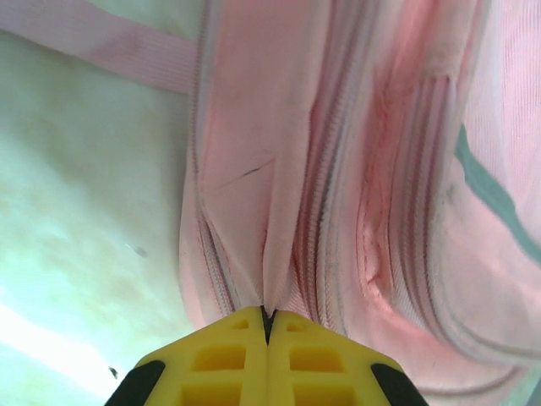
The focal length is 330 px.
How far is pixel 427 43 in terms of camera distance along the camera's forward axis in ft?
0.596

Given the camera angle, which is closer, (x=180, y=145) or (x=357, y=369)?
(x=357, y=369)

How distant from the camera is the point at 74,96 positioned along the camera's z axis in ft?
0.490

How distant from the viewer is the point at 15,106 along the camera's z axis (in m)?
0.139

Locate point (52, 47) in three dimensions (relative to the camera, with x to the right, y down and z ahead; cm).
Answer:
(-9.2, -6.8, 14.2)

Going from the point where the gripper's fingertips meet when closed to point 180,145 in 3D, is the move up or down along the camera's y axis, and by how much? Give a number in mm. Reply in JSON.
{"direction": "up", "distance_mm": 67}

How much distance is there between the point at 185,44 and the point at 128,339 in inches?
6.34

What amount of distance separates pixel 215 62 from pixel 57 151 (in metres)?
0.086

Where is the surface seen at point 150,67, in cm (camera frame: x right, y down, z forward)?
(-5.6, -6.9, 16.3)

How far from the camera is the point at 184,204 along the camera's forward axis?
0.182 meters

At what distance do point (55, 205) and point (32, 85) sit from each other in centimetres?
5.3

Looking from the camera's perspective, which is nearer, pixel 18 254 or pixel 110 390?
pixel 18 254

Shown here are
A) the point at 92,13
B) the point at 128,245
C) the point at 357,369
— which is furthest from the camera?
the point at 128,245

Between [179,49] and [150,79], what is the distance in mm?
22

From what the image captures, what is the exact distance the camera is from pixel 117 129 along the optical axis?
16.1 centimetres

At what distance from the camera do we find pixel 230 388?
59 millimetres

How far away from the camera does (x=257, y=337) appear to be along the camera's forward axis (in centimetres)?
7.4

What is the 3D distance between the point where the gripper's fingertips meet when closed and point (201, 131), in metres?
0.105

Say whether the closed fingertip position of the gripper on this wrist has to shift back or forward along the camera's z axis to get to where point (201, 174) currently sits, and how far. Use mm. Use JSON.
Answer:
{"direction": "forward", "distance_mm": 68}

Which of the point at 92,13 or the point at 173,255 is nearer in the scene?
the point at 92,13

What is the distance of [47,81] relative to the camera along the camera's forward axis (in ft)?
0.470

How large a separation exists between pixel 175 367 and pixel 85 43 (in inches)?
5.85

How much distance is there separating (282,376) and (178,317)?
148 millimetres

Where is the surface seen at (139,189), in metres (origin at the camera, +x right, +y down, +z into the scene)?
(-0.065, -0.009, 0.171)

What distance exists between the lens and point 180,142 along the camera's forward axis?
17.8cm

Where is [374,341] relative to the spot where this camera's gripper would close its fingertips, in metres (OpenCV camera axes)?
(0.071, 0.055, 0.125)

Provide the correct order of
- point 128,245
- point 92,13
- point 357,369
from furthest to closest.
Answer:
point 128,245 > point 92,13 > point 357,369
